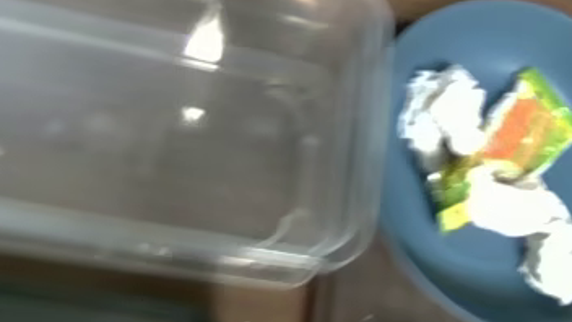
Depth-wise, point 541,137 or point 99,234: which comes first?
point 99,234
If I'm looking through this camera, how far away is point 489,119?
34.4 centimeters
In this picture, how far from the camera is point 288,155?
32.5 centimeters
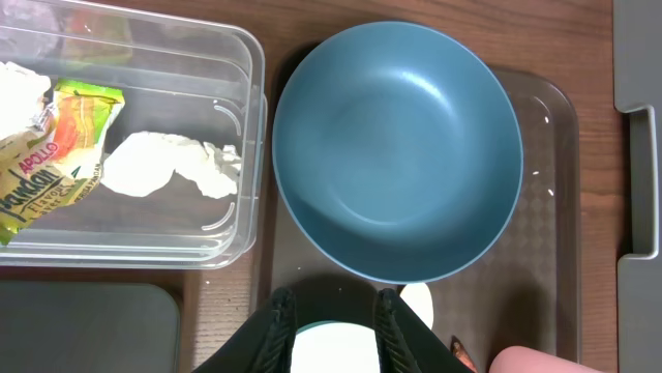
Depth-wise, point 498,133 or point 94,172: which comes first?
point 94,172
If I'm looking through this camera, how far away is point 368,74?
29.8 centimeters
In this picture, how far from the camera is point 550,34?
35.6 centimeters
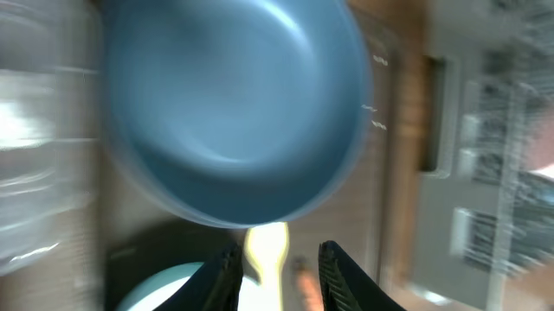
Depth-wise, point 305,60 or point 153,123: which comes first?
point 153,123
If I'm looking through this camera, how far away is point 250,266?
26.0 centimeters
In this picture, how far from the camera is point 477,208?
31.7 centimeters
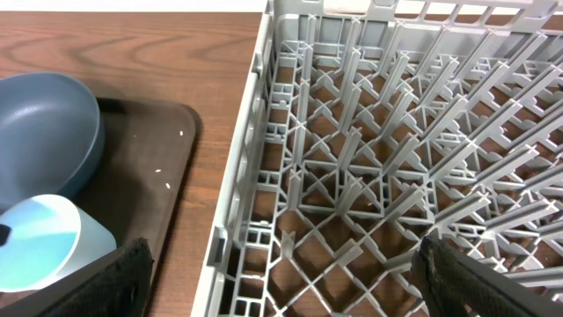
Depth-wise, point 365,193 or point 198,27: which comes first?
point 365,193
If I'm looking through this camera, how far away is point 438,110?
37.1 centimeters
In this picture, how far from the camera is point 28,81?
36.2 centimeters
